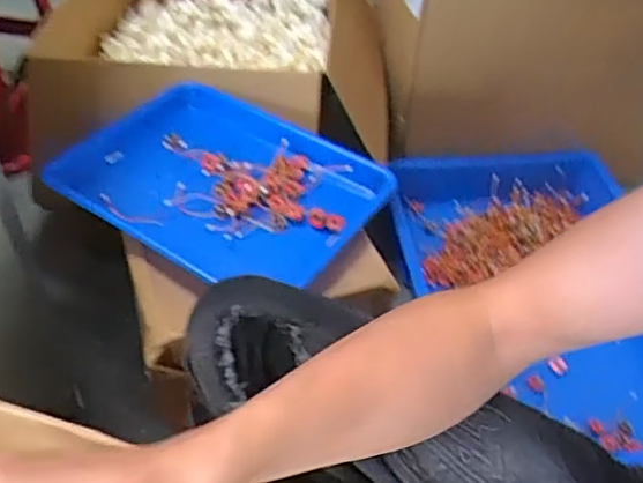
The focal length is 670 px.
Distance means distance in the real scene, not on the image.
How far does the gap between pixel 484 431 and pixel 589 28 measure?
84.5cm

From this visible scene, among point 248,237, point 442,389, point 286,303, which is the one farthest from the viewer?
point 248,237

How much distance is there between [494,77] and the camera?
3.658 feet

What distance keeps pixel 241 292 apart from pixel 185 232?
28.3 centimetres

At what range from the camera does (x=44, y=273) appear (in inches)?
40.90

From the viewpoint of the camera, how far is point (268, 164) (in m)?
0.788

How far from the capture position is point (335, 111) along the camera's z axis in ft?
3.012

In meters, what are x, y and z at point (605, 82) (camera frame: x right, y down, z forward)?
(0.484, -0.271, 1.136)

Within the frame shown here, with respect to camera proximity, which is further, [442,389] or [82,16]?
[82,16]

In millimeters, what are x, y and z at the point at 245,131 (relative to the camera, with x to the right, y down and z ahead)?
(-94, -137, 824)

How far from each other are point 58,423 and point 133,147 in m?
0.449

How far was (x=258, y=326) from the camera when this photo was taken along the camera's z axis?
43.5cm

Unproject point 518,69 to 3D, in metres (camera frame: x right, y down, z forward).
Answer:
(0.329, -0.285, 1.108)

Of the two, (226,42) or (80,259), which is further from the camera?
(226,42)

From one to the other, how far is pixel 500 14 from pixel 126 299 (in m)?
0.757

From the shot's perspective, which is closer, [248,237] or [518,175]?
[248,237]

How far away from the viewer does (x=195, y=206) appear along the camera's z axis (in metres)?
0.735

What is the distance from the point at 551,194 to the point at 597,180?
84 mm

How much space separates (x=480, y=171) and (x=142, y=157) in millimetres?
656

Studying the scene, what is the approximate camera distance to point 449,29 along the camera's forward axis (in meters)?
1.040

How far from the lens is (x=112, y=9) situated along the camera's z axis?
1.280 metres

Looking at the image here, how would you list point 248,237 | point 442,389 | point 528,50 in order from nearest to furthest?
point 442,389
point 248,237
point 528,50

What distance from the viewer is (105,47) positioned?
117.0cm
